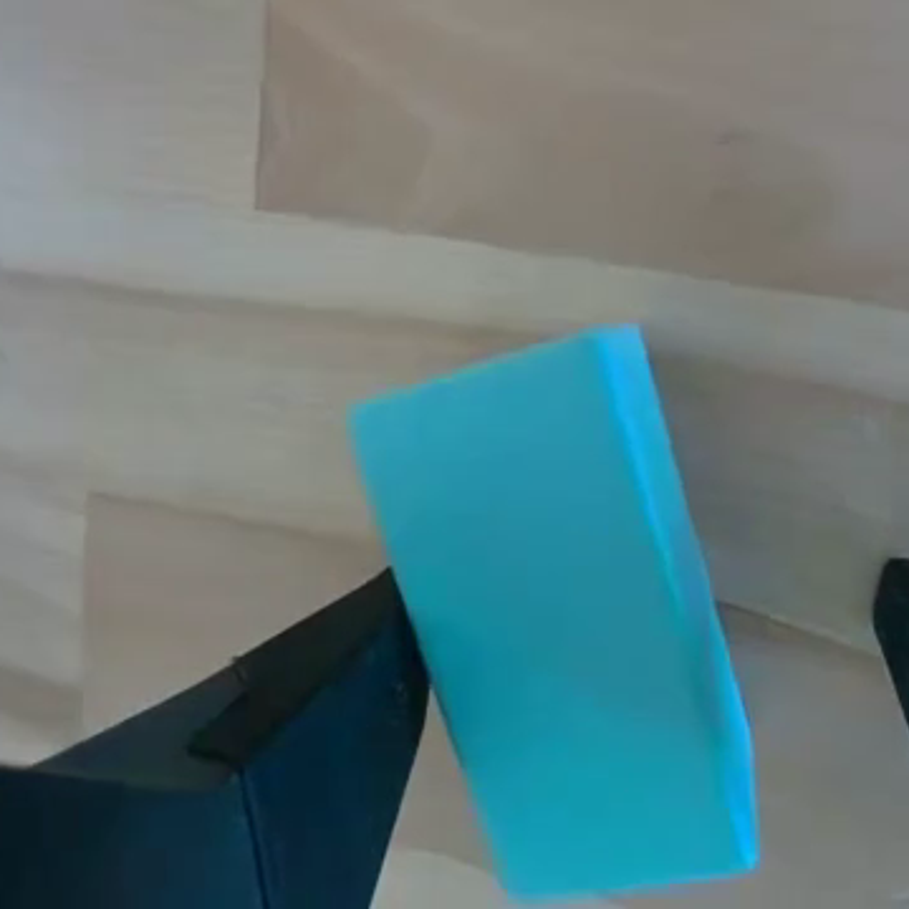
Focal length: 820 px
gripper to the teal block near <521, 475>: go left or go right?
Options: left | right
left
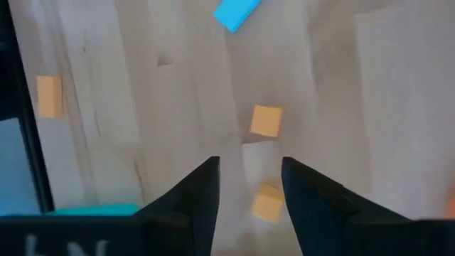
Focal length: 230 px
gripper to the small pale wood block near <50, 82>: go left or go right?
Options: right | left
left
